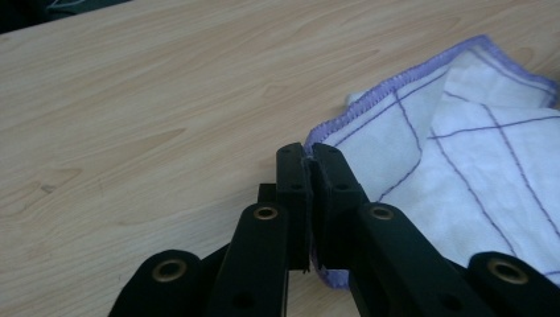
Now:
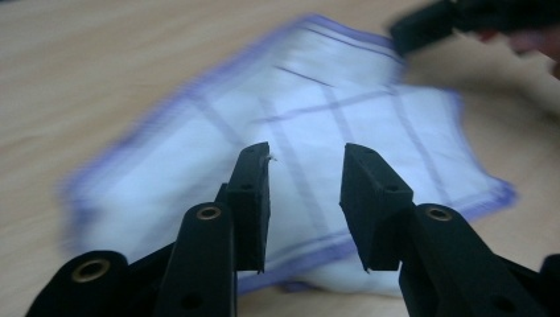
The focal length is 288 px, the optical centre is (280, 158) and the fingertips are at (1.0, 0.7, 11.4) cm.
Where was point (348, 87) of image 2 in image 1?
[506, 108]
